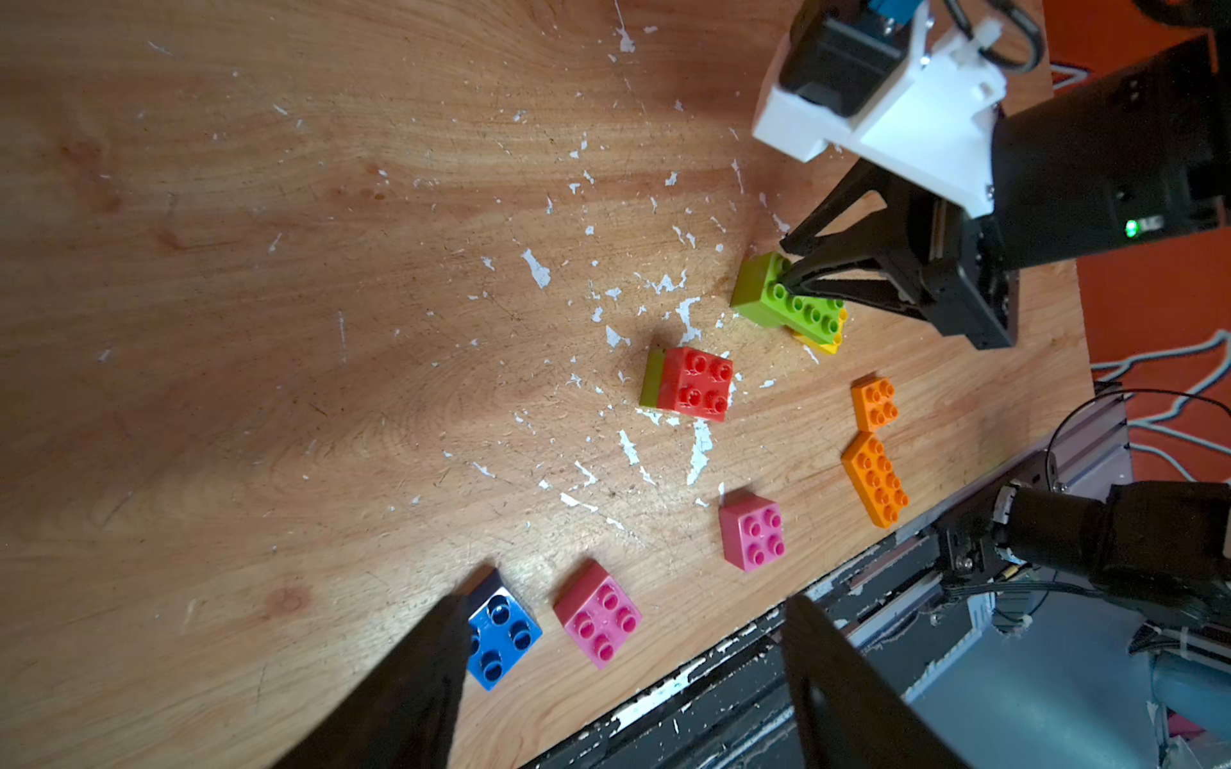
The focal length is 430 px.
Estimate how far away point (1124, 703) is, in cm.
51.5
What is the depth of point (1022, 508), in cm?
37.6
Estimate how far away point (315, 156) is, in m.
0.188
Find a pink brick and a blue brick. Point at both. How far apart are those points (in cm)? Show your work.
Pink brick: pixel (596, 612), depth ≈ 21.5 cm
Blue brick: pixel (506, 631), depth ≈ 19.6 cm
Gap across the image ≈ 4.0 cm
Depth gap = 21.5 − 19.6 = 1.9 cm
Total distance = √(gap across the image² + depth gap²) = √(4.0² + 1.9²) = 4.4 cm
